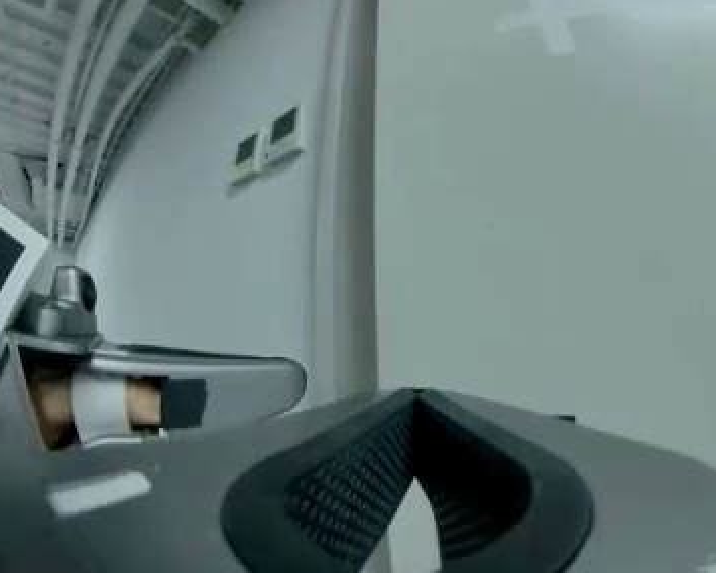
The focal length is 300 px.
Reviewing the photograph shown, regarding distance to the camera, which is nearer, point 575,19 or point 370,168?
point 575,19

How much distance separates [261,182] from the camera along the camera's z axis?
46.5 centimetres

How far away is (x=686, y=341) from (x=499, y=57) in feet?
0.74

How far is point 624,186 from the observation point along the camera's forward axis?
0.12 meters

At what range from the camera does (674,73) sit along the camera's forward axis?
3.76 inches

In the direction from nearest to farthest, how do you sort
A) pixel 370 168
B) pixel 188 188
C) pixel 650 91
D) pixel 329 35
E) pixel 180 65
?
1. pixel 650 91
2. pixel 370 168
3. pixel 329 35
4. pixel 188 188
5. pixel 180 65

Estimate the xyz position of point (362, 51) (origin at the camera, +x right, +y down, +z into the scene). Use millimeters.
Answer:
(-7, -309, 334)

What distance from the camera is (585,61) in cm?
13.1

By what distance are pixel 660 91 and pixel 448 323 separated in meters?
0.20

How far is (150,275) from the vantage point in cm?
82.4

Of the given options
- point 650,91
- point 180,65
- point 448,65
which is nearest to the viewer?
point 650,91

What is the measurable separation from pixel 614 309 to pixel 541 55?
0.589 ft

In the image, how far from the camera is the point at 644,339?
0.12 meters

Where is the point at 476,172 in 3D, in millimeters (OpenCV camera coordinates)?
(76, -74, 177)

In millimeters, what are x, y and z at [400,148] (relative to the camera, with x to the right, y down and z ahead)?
(30, -104, 212)

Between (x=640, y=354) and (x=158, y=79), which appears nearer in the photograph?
(x=640, y=354)

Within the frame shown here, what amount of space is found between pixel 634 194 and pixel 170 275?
2.752 ft

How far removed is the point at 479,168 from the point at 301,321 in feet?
0.90

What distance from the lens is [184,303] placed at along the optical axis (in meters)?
0.63

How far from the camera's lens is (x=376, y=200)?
0.22m

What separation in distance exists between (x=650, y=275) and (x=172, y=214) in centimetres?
91.3

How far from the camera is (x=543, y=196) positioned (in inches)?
5.97

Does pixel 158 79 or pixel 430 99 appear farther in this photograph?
pixel 158 79
